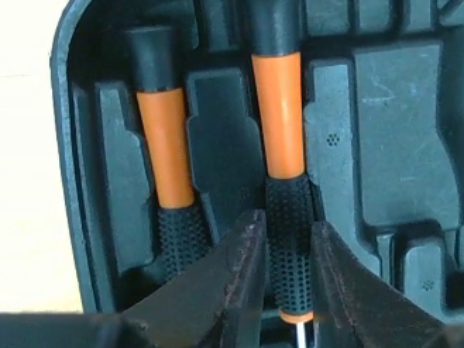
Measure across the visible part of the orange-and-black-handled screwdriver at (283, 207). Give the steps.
Real size ≈ 1.2 cm
Edge pixels: (267, 208), (313, 206)
Apparent size = sqrt((313 - 267)^2 + (208 - 206)^2) = 46 px
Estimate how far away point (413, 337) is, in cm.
7.2
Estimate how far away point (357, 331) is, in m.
0.074
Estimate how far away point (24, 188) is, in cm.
16.6
